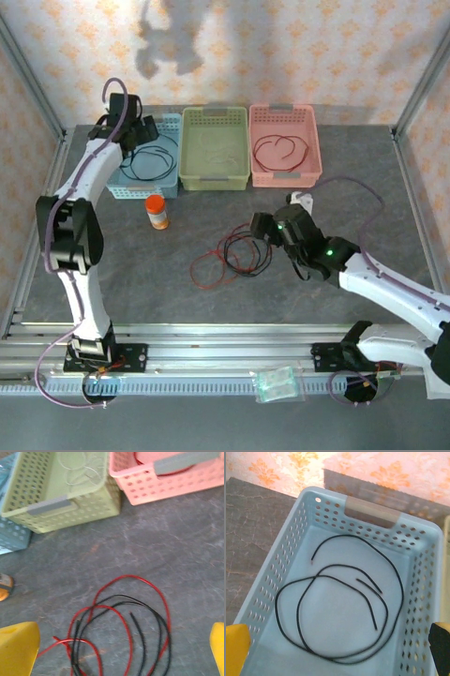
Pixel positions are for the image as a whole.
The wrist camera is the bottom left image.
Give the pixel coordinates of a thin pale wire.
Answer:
(81, 469)

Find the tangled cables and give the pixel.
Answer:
(127,629)

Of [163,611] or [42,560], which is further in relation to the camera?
[42,560]

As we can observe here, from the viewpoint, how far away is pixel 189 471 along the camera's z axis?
247mm

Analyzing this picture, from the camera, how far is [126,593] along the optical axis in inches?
10.77

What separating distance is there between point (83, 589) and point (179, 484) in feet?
0.740

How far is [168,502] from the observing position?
0.302 m

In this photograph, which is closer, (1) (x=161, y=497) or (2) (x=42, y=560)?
(1) (x=161, y=497)

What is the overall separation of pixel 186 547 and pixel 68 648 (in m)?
0.231

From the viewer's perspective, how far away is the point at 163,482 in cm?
26.8

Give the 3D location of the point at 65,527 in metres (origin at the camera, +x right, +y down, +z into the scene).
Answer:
(-0.093, -0.074, 0.375)

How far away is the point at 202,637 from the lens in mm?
213

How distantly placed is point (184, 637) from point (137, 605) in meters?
0.074

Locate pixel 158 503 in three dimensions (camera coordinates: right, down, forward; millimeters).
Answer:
(81, -104, 309)

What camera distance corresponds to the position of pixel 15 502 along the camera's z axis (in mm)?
365

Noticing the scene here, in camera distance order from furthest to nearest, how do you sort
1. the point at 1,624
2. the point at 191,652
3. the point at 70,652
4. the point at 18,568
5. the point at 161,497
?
the point at 18,568, the point at 1,624, the point at 161,497, the point at 70,652, the point at 191,652

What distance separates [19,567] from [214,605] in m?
0.365

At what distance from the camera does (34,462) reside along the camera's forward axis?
1.405 ft

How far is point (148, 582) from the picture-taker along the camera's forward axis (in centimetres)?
26.3
